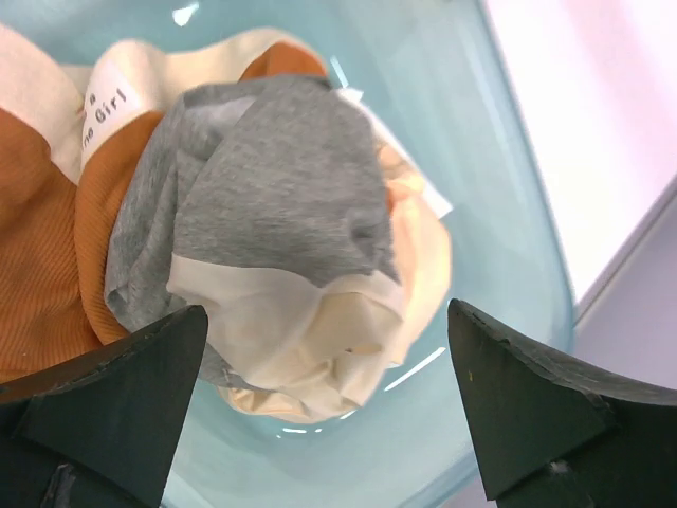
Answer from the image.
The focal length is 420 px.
Operator: hand lined up w/ the cloth at (252, 217) to within 0.02 m?
Robot: No.
